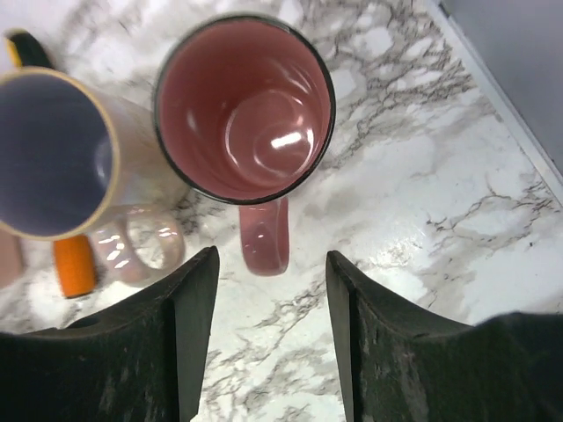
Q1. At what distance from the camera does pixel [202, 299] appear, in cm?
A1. Roughly 12.2 centimetres from the viewpoint.

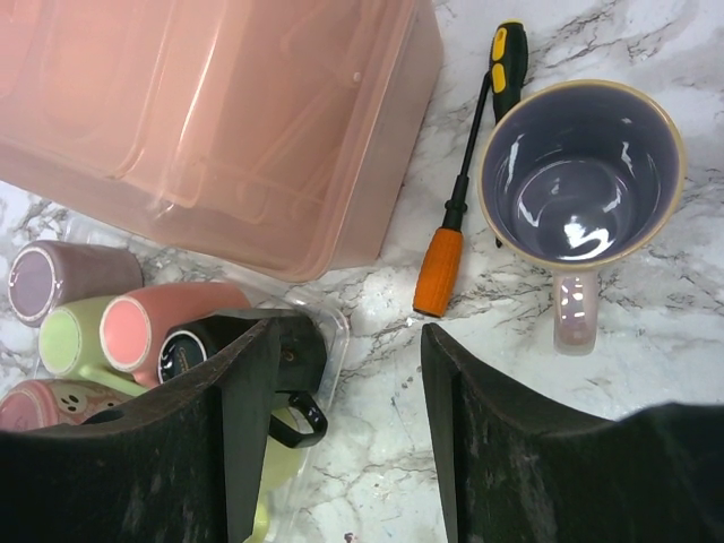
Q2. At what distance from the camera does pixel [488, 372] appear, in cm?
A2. Roughly 9.9 centimetres from the viewpoint.

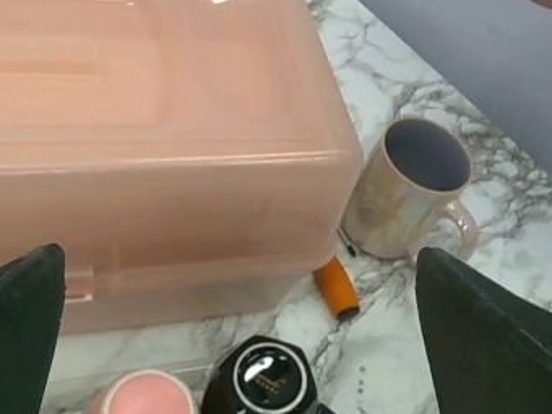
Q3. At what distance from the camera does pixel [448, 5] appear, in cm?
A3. Roughly 80.2 centimetres from the viewpoint.

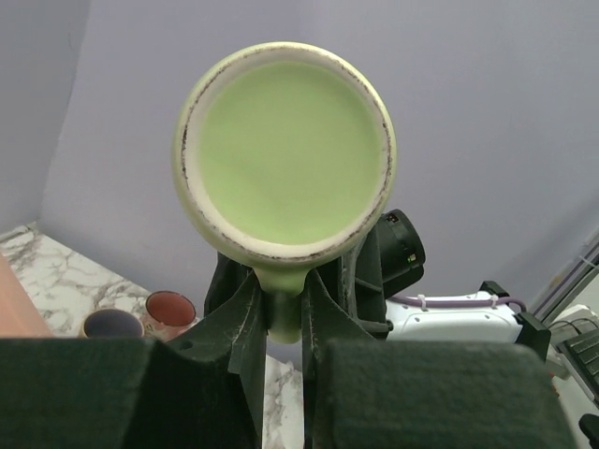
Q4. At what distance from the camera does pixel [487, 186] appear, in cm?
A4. Roughly 67.7 centimetres from the viewpoint.

